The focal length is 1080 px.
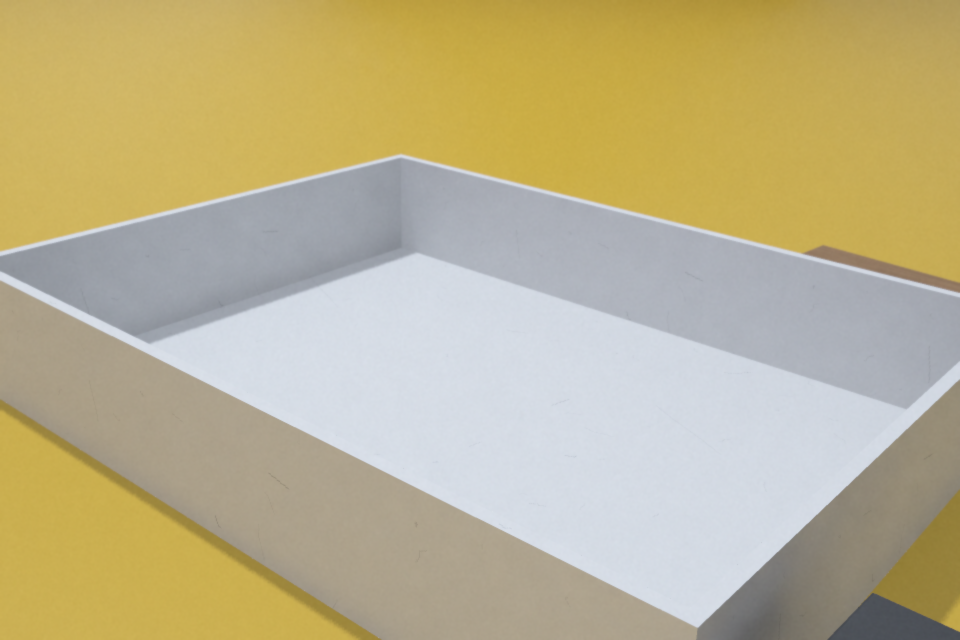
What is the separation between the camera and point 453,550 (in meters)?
0.233

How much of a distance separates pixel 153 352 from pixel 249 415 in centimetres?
4.4

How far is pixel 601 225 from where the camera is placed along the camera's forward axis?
1.434 ft

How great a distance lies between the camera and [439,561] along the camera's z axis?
0.237 metres

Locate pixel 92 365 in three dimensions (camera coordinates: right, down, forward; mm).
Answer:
(-115, 13, 319)

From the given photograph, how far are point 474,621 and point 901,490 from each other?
120 millimetres

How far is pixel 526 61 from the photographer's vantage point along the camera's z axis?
105.1cm

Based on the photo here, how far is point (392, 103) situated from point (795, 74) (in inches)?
16.16

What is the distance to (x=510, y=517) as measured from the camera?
0.305 metres

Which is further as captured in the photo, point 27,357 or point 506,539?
point 27,357

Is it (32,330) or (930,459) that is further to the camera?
(32,330)

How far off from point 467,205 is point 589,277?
0.070 metres

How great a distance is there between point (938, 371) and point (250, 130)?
52.2 cm

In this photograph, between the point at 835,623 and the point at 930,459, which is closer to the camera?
the point at 835,623

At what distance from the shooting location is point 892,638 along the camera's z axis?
0.205m

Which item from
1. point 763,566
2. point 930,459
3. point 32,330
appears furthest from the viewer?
point 32,330

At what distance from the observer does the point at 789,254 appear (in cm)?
38.6

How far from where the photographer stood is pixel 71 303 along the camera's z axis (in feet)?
1.281

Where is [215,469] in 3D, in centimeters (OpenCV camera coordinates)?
(-7.1, 4.0, 28.9)

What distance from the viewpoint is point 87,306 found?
0.396 metres

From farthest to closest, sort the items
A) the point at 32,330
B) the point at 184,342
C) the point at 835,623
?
the point at 184,342, the point at 32,330, the point at 835,623

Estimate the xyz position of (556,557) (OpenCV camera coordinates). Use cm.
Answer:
(1.5, 4.7, 21.2)

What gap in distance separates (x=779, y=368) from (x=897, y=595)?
132 mm
